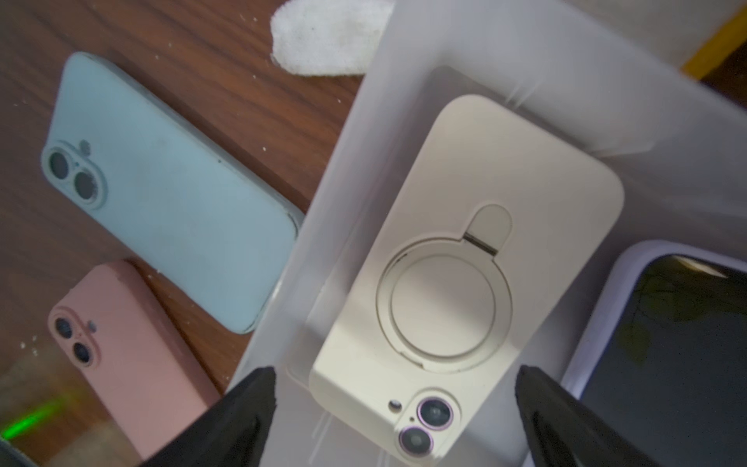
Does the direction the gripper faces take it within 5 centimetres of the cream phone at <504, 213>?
no
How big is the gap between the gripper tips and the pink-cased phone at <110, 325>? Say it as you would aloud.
eighteen centimetres
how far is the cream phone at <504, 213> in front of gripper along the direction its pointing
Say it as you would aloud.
four centimetres
